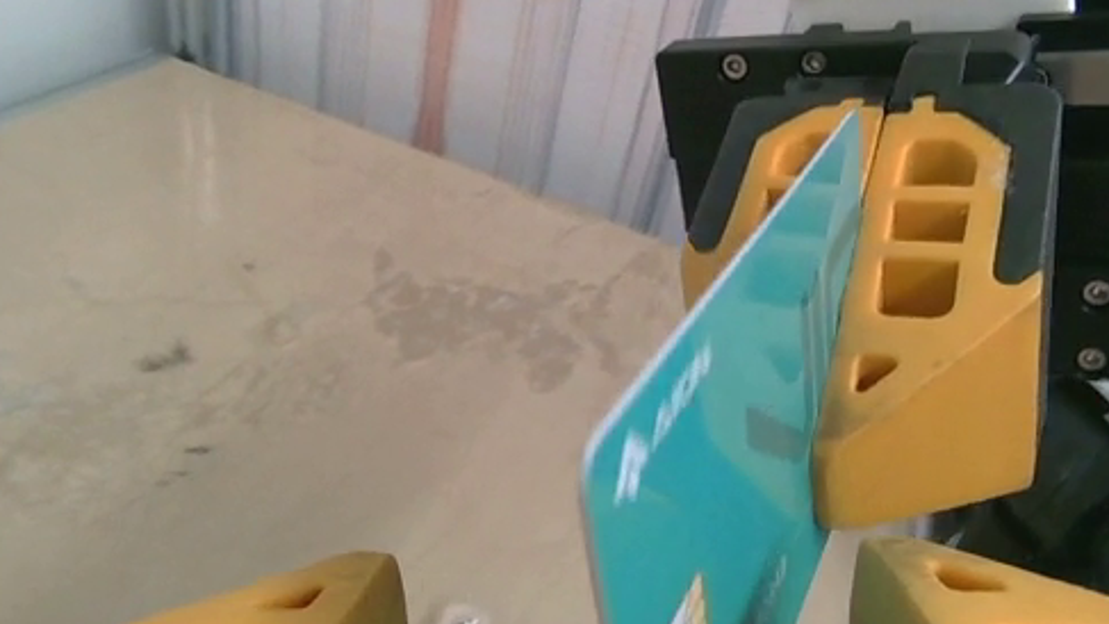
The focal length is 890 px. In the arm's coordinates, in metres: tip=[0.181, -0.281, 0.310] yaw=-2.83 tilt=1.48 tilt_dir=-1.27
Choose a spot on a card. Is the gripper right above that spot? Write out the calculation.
Card: at (725, 513)
Going straight down, the gripper lands at: (620, 580)
Offset right in the image ≈ 0.006 m
Offset up in the image ≈ -0.004 m
Image right, in the arm's axes = (cos(yaw), sin(yaw)) = (cos(-2.83), sin(-2.83)) = (-0.952, -0.307)
Image up, in the arm's axes = (-sin(yaw), cos(yaw)) = (0.307, -0.952)
Move = offset right * image right + offset up * image up = 0.006 * (-0.952, -0.307) + (-0.004) * (0.307, -0.952) = (-0.007, 0.002) m
New position = tip + move = (0.181, -0.281) + (-0.007, 0.002) = (0.174, -0.279) m
Length of the move = sqrt((-0.007)^2 + 0.002^2) = 0.007 m
Lined up (within 0.02 m)? 0.007 < 0.02, so yes
